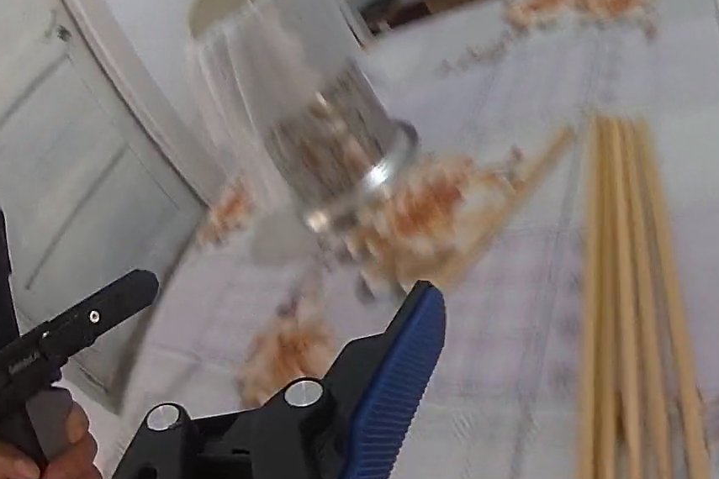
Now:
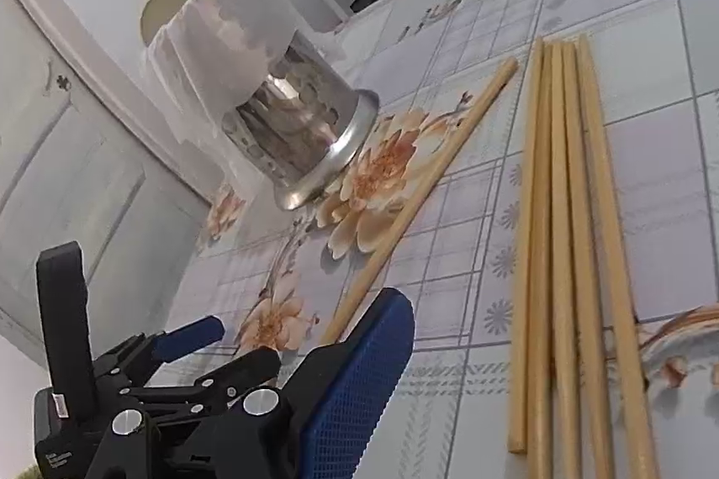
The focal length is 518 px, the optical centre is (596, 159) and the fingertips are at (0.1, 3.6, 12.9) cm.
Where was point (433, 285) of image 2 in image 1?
[489, 339]
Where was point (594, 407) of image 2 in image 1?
[660, 465]
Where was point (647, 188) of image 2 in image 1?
[706, 275]
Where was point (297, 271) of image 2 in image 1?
[325, 296]
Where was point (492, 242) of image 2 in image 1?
[552, 306]
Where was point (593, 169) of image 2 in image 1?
[656, 251]
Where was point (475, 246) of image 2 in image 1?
[533, 307]
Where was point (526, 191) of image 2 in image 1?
[591, 262]
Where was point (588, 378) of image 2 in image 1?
[653, 439]
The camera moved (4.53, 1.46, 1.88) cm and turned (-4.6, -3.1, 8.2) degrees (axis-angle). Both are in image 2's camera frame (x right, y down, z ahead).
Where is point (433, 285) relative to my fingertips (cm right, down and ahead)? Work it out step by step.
In image 1: (489, 339)
Lens distortion: small
With the camera's turn undone = (489, 339) rotated by (4.6, 3.1, -8.2) degrees = (543, 303)
Shift in x = 543 − 433 = 110 px
Pixels from centre = 543 − 596 = -53 px
Depth = (focal length × move right − pixels from centre × move ahead) ÷ shift = (518 × 4.53 − (-53) × 1.88) ÷ 110 = (2346.54 − (-99.64)) ÷ 110 = 2446.18 ÷ 110 = 22.2 cm
Right of the camera ≈ -7.4 cm
Down from the camera ≈ 5.7 cm
From the fingertips = (right, down, depth) − fingertips = (-7.4, 5.7, 22.2) − (0.1, 3.6, 12.9) = (-7.5, 2.1, 9.3) cm
If I closed now, would that point be between the fingertips? no
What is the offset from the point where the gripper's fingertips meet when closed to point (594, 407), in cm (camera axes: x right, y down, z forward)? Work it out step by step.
In image 1: (660, 465)
Lens distortion: too large to triangulate
Estimated depth ≈ 14.1 cm
Right of the camera ≈ -0.1 cm
Down from the camera ≈ 7.3 cm
From the fingertips = (right, down, depth) − fingertips = (-0.1, 7.3, 14.1) − (0.1, 3.6, 12.9) = (-0.2, 3.7, 1.2) cm
If I closed now, would that point be between the fingertips? no
